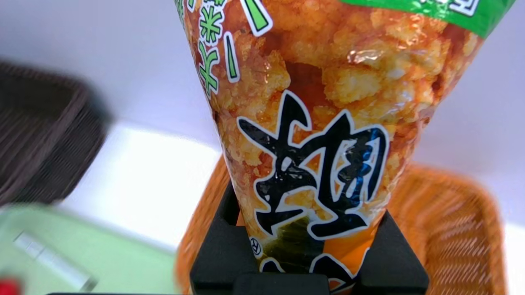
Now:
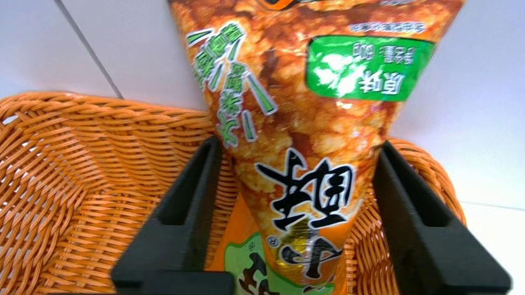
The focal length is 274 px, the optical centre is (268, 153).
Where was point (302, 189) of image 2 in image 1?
moved
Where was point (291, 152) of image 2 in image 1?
moved
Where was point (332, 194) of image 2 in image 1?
moved
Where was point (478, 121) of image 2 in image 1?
[516, 176]
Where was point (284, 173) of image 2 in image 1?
moved
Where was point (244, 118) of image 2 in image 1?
moved
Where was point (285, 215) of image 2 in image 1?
moved
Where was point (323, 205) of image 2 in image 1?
moved
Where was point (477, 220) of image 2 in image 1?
[517, 240]
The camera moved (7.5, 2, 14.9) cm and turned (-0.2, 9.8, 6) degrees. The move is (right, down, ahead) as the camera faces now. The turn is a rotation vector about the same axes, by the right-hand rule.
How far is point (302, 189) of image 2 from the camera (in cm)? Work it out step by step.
In image 1: it moved, so can't triangulate
Estimated depth ≈ 9.2 cm
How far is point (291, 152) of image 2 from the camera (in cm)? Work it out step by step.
In image 1: it moved, so can't triangulate
Estimated depth ≈ 8.8 cm
